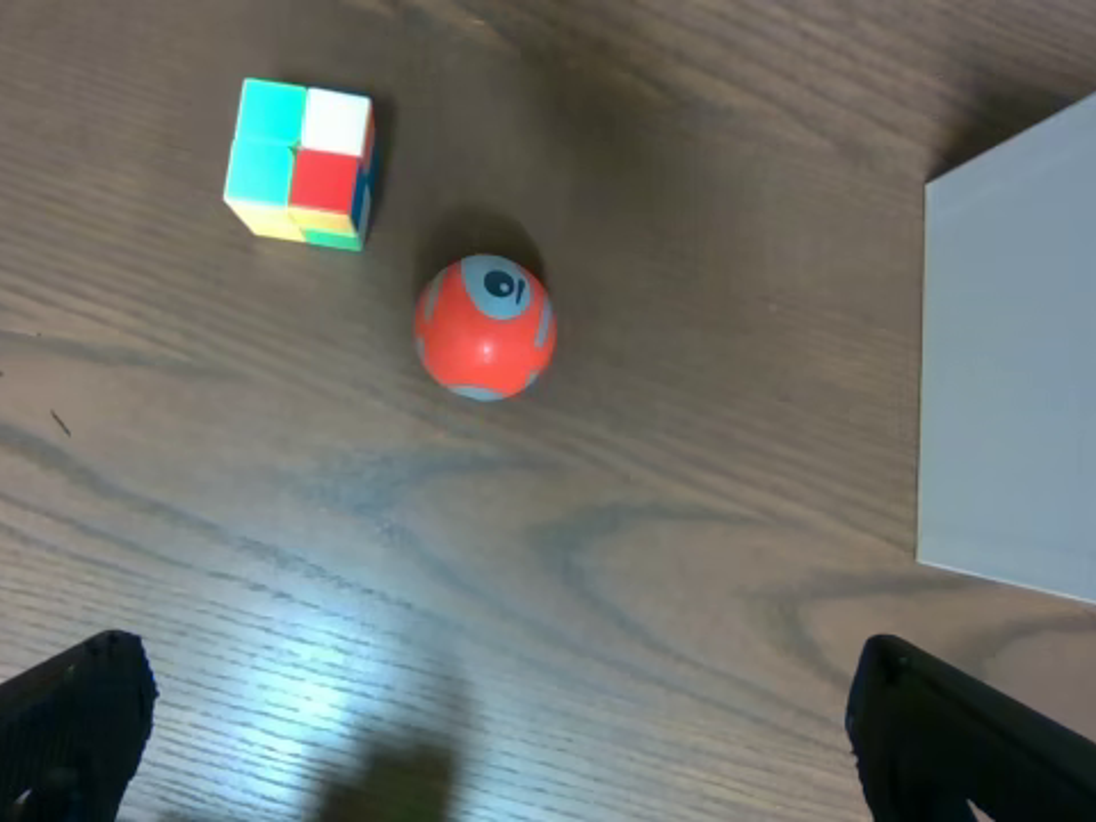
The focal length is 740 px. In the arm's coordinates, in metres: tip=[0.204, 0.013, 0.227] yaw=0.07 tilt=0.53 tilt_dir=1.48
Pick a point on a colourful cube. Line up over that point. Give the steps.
Colourful cube: at (304, 163)
Going straight down, the gripper lands at: (435, 524)
Gap right in the picture ≈ -0.053 m
Gap up in the picture ≈ 0.143 m
Picture right, in the arm's axes = (cos(yaw), sin(yaw)) = (cos(0.07), sin(0.07)) = (0.998, 0.070)
Picture up, in the arm's axes = (-sin(yaw), cos(yaw)) = (-0.070, 0.998)
Move = gap right × picture right + gap up × picture up = -0.053 × (0.998, 0.070) + 0.143 × (-0.070, 0.998) = (-0.063, 0.139) m
New position = tip + move = (0.204, 0.013) + (-0.063, 0.139) = (0.141, 0.152) m
Length of the move = √((-0.063)² + 0.139²) = 0.153 m
Lined up before the move (within 0.02 m)? 0.153 ≥ 0.02, so no
